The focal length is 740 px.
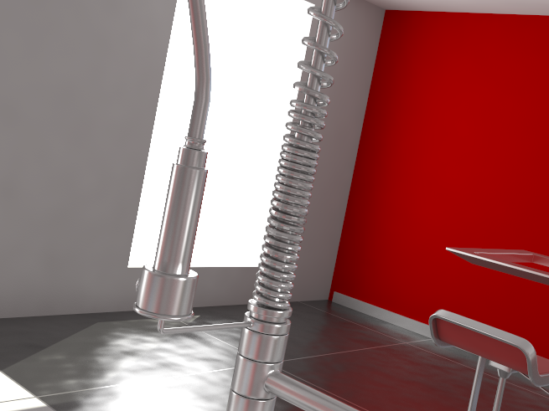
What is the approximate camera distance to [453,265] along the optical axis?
5.78m

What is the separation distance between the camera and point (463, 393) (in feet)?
15.0

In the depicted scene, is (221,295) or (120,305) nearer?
(120,305)

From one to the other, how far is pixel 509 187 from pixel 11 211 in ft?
11.4

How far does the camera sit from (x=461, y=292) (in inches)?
225

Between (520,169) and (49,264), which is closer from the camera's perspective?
(49,264)

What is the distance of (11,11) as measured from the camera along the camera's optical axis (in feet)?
13.3

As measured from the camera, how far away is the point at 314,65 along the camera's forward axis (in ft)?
2.06

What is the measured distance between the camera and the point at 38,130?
4.33m

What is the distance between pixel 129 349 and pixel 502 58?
3477mm

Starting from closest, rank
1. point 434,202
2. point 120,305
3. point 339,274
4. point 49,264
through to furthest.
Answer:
point 49,264, point 120,305, point 434,202, point 339,274

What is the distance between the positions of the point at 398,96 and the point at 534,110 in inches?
48.2

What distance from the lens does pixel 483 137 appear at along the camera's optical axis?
18.6ft

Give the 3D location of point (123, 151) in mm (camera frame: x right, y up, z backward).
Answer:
(-955, 342, -4764)

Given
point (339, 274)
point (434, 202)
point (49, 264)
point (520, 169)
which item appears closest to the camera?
point (49, 264)

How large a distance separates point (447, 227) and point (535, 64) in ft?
4.66

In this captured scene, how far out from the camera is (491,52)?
5655 millimetres

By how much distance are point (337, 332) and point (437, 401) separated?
1283 mm

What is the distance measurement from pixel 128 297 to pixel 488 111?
3005 mm

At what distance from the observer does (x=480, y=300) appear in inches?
221

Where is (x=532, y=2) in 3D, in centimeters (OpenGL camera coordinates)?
(180, 142, -506)

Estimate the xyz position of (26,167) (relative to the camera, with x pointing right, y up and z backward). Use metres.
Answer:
(-1.41, 0.22, -4.32)

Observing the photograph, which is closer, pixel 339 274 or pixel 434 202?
pixel 434 202
